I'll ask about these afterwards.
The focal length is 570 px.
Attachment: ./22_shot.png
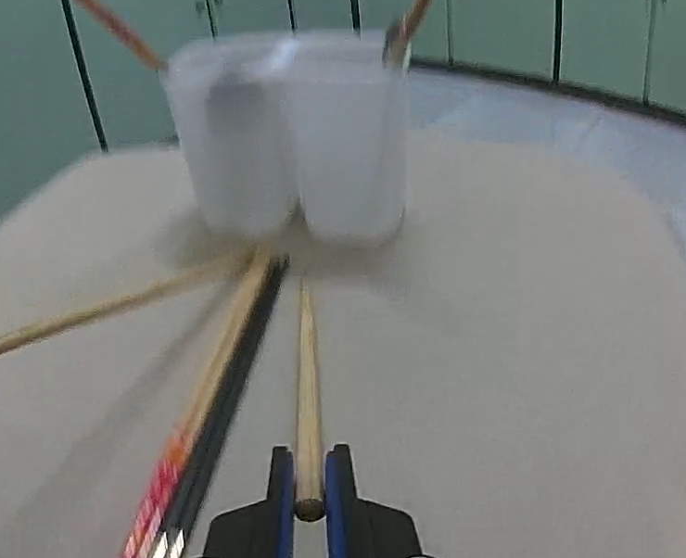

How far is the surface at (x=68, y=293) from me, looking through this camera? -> 0.36 m
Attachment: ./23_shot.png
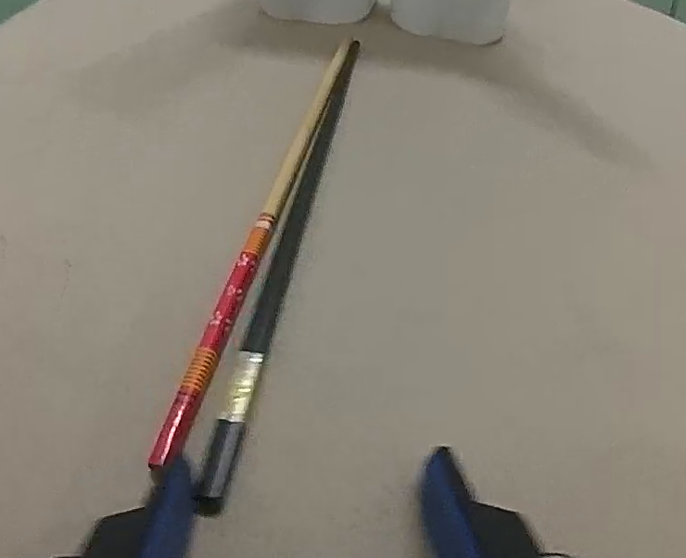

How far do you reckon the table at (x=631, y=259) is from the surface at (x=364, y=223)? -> 0.09 m
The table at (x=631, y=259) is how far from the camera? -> 0.18 m
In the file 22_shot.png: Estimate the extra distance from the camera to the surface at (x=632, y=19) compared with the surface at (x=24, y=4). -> 0.48 m
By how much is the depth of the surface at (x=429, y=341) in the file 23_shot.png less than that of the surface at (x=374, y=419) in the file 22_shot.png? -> 0.11 m
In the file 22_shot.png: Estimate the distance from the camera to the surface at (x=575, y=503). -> 0.21 m
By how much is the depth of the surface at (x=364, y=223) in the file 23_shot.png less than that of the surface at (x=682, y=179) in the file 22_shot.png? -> 1.30 m
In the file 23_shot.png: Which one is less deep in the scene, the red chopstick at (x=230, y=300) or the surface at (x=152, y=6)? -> the red chopstick at (x=230, y=300)
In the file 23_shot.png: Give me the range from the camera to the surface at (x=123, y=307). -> 0.16 m
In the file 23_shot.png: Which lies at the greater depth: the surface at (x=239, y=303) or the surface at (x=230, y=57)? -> the surface at (x=230, y=57)
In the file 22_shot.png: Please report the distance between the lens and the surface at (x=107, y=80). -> 1.54 m
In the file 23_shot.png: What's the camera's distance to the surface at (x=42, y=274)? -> 0.17 m
